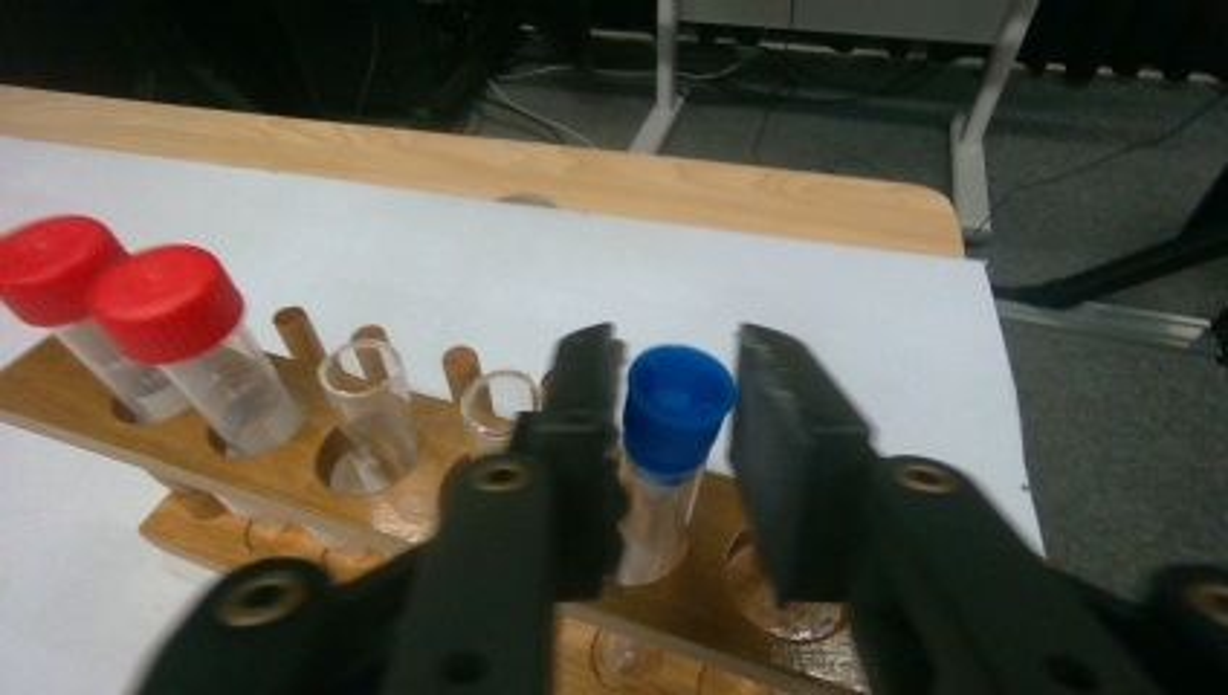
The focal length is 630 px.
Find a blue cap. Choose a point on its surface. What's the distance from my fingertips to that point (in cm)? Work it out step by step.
Where the fingertips would meet: pixel (662, 383), depth ≈ 11.2 cm
Blue cap: pixel (679, 383), depth ≈ 8.5 cm
Forward = object depth − fingertip depth = 8.5 − 11.2 = -2.7 cm
Right of the fingertips ≈ 0.0 cm
Down from the fingertips ≈ -0.2 cm
Distance = √(forward² + right² + down²) = √((-2.7)² + 0.0² + (-0.2)²) = 2.7 cm
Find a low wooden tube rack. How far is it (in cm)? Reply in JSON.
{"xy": [679, 615], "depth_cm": 10.4}
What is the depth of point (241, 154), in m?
0.440
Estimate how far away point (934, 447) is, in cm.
22.9
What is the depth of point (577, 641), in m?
0.174
